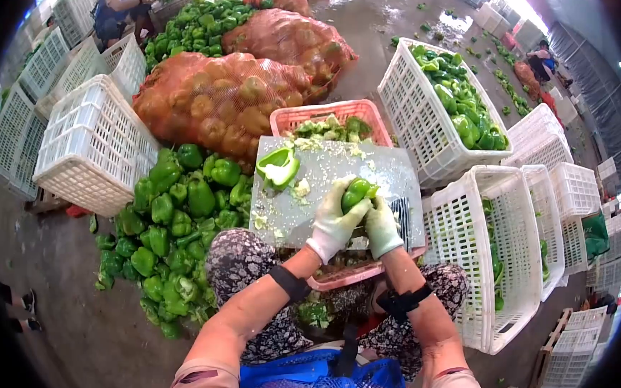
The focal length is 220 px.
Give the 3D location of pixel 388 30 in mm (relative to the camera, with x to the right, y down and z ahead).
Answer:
(599, -1254, 1258)

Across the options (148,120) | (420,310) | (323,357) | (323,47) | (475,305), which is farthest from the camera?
(323,47)

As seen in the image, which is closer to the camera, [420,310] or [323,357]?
[420,310]

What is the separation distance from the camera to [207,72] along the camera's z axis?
0.60 m

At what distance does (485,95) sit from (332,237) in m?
0.83

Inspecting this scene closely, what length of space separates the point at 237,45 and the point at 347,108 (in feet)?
2.26

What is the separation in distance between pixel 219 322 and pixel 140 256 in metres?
0.49

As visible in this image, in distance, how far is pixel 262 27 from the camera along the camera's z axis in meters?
0.81

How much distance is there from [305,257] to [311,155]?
31.6 cm

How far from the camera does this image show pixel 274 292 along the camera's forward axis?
30.6cm

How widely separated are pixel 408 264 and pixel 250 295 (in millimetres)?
253

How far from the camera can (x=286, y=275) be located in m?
0.32

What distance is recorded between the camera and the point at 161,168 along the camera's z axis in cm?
61.3

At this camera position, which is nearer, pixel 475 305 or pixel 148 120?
pixel 475 305

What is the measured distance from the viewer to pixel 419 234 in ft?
1.76

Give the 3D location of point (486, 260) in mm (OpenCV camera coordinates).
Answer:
(404, 158, 368)

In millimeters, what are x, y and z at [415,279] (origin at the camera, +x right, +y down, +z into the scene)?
(172, 143, 313)

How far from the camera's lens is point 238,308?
0.28m

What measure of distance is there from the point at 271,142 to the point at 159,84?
22.71 inches

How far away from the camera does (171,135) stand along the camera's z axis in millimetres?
645

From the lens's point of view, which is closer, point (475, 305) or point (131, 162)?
point (475, 305)

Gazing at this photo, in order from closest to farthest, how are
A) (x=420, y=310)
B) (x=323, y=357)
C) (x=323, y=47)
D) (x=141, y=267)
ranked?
(x=420, y=310), (x=323, y=357), (x=141, y=267), (x=323, y=47)

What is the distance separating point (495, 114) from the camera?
570 millimetres
